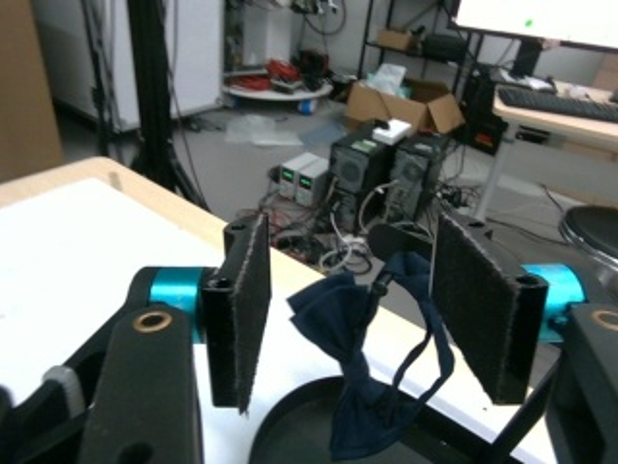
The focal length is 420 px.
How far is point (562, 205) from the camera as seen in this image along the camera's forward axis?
2.195 meters

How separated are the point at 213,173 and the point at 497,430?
1.861m

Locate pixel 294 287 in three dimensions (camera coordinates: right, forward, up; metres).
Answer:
(-0.017, 0.495, -0.065)

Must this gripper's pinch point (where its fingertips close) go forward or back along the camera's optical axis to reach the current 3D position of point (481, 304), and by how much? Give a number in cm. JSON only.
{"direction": "back", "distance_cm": 2.8}

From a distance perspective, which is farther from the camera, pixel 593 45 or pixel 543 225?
pixel 543 225

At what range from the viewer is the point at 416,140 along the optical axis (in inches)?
69.57

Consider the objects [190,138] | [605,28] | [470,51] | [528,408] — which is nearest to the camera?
[528,408]

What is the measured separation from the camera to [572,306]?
68 millimetres

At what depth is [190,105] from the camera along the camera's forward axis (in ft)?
7.876

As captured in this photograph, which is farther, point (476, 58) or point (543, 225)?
point (476, 58)

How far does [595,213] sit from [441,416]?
1145 millimetres

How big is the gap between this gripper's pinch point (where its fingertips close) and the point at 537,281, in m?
0.051

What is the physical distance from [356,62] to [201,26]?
4.407 ft

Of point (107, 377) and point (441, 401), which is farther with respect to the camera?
point (441, 401)

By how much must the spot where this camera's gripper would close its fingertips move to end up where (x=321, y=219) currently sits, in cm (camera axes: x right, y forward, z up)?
(4.2, 160.5, 5.7)

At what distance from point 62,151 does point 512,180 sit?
2322 mm

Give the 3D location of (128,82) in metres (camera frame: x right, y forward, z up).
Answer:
(-0.790, 1.827, 0.655)

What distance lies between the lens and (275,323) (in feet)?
1.390

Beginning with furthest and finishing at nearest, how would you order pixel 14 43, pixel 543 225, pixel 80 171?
pixel 543 225, pixel 14 43, pixel 80 171

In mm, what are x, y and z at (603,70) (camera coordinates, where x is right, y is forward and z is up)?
(1362, 1927, 747)

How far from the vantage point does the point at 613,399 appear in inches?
2.07

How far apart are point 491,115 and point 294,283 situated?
250.2 cm

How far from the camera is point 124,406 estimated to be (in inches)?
2.00

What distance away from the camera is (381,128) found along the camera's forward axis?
1.701m

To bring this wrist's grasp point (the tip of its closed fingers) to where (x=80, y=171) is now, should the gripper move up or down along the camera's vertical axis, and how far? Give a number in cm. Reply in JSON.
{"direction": "up", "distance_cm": 10.4}

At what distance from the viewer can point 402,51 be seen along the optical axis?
283.6 centimetres

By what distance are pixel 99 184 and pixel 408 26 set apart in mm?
2873
